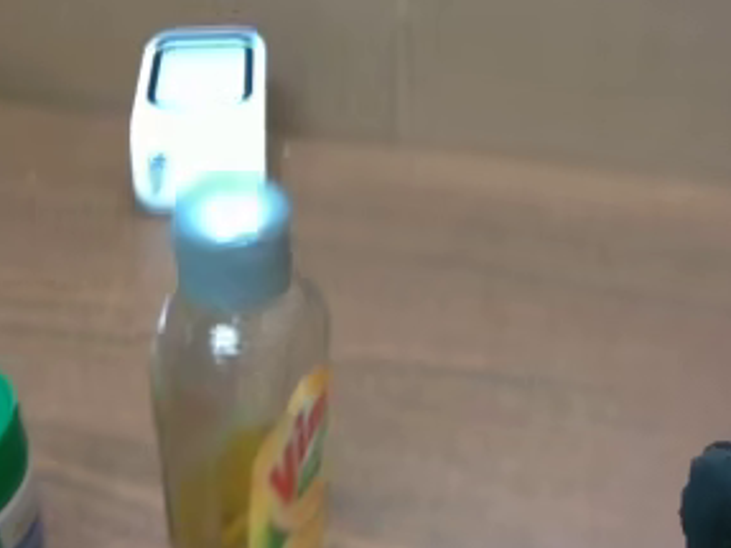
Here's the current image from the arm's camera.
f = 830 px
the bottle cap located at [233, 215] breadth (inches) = 1.1
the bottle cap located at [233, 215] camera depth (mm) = 208
